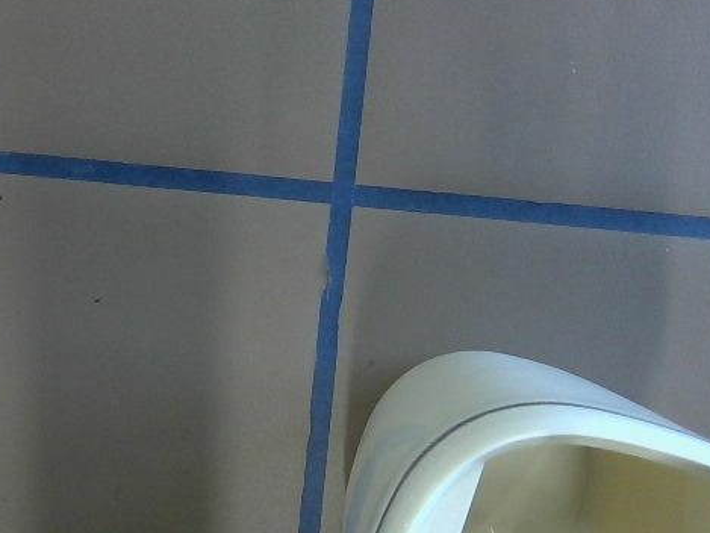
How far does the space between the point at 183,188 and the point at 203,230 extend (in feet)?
0.071

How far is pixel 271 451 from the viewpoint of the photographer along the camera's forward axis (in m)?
0.334

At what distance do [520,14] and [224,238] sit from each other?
0.170 metres

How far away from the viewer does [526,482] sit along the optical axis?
13.15 inches

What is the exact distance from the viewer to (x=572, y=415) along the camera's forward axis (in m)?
0.202

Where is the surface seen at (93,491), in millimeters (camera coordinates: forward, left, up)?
(330, 127, -109)

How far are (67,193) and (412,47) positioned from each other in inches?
6.80

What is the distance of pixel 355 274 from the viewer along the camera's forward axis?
0.330m

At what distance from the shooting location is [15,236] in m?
0.319

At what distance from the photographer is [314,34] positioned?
320 mm

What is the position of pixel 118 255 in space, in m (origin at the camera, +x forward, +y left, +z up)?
(0.323, 0.111, 0.005)

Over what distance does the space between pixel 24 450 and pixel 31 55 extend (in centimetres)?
18.6

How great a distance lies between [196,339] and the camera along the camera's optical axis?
328 millimetres

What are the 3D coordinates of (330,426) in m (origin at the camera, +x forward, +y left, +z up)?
(0.335, 0.012, -0.077)

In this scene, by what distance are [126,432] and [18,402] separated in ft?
0.174

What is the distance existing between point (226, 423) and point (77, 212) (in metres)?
0.121

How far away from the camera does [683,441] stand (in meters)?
0.206

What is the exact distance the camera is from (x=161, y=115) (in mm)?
319
